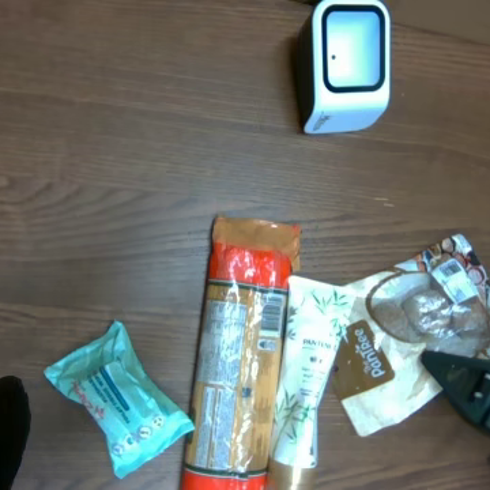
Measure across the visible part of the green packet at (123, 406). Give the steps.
Real span ≈ 12.5 cm
Edge pixels: (81, 347), (157, 453)
Span in pixels = √((157 - 81)² + (453 - 347)²) = 130 px
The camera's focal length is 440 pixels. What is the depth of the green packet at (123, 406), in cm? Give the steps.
Depth = focal length · real span / span in pixels = 440 · 12.5 / 130 = 42.3 cm
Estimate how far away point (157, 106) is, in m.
0.482
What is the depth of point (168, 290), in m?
0.463
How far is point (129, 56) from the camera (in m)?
0.481
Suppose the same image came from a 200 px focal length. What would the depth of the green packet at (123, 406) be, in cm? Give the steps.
Depth = focal length · real span / span in pixels = 200 · 12.5 / 130 = 19.2 cm
